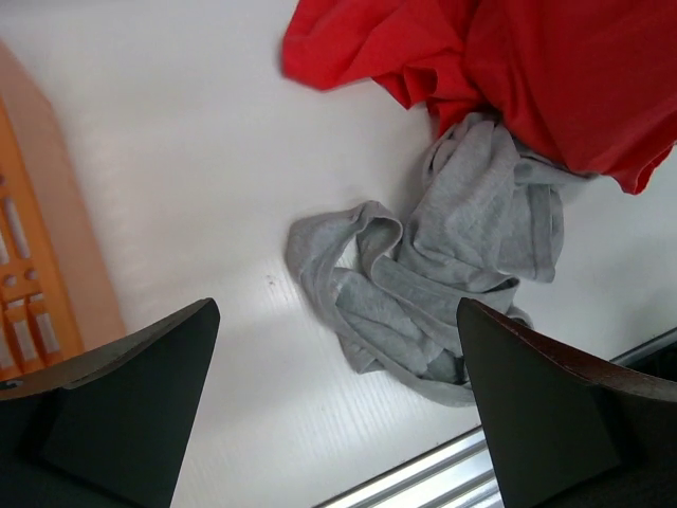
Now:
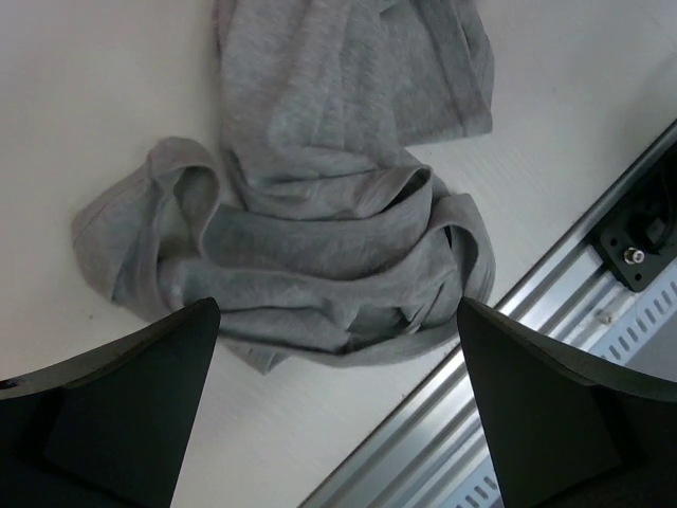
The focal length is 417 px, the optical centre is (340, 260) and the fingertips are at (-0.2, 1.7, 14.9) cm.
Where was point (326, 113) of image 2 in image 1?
[473, 224]
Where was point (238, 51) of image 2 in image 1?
[446, 174]
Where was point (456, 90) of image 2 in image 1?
[537, 249]
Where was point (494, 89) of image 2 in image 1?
[558, 260]
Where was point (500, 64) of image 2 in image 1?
[566, 247]
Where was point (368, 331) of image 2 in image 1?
[437, 375]
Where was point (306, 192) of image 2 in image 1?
[446, 261]
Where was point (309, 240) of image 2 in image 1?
[428, 294]
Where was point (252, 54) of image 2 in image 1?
[452, 179]
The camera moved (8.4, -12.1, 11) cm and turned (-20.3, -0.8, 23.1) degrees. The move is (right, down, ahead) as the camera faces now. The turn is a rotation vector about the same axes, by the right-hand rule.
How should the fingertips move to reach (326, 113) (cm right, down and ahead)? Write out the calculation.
Match in image 1: (473, 224)
Lens distortion: small
Without the rotation = (473, 224) rotated by (20.3, 0.8, -23.1) degrees = (436, 7)
Shift in x = 436 − 326 = 110 px
Pixels from centre = 436 − 340 = 96 px
Depth = (focal length × move right − pixels from centre × move ahead) ÷ shift = (417 × 8.4 − 96 × 11) ÷ 110 = (3502.8 − 1056) ÷ 110 = 2446.8 ÷ 110 = 22.2 cm
Right of the camera = (x − centre x) × depth ÷ focal length = (326 − 340) × 22.2 ÷ 417 = -0.7 cm
Down from the camera = (y − centre y) × depth ÷ focal length = (113 − 260) × 22.2 ÷ 417 = -7.8 cm
From the fingertips = (right, down, depth) − fingertips = (-0.7, -7.8, 22.2) − (-0.2, 1.7, 14.9) = (-0.5, -9.5, 7.3) cm
Is that point where the fingertips would close? no
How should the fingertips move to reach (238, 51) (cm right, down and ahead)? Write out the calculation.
Match in image 1: (446, 174)
Lens distortion: small
Without the rotation = (446, 174) rotated by (20.3, 0.8, -23.1) degrees = (388, -42)
Shift in x = 388 − 238 = 150 px
Pixels from centre = 388 − 340 = 48 px
Depth = (focal length × move right − pixels from centre × move ahead) ÷ shift = (417 × 8.4 − 48 × 11) ÷ 150 = (3502.8 − 528) ÷ 150 = 2974.8 ÷ 150 = 19.8 cm
Right of the camera = (x − centre x) × depth ÷ focal length = (238 − 340) × 19.8 ÷ 417 = -4.8 cm
Down from the camera = (y − centre y) × depth ÷ focal length = (51 − 260) × 19.8 ÷ 417 = -9.9 cm
From the fingertips = (right, down, depth) − fingertips = (-4.8, -9.9, 19.8) − (-0.2, 1.7, 14.9) = (-4.6, -11.6, 4.9) cm
Is that point where the fingertips would close? no
